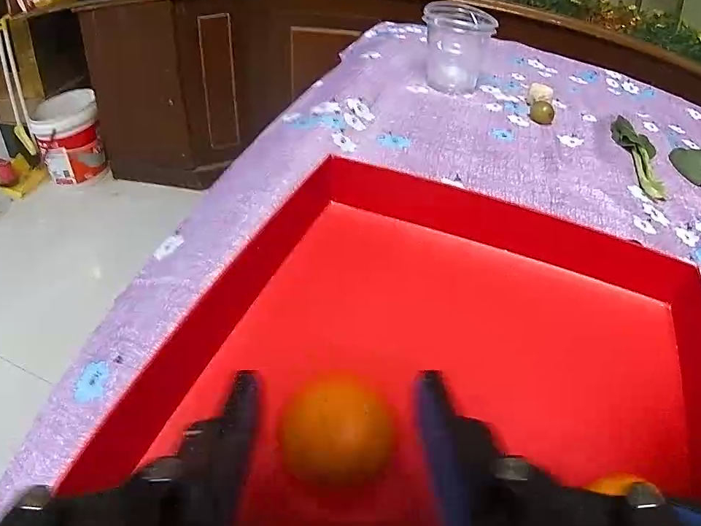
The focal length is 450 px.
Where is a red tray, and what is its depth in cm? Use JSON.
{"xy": [699, 329], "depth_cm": 18.1}
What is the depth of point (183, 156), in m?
1.502
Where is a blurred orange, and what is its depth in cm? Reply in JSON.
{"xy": [338, 429], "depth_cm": 13.5}
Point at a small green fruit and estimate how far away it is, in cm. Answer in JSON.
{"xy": [542, 111], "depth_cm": 38.8}
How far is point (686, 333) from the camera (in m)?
0.193
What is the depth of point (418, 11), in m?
1.126
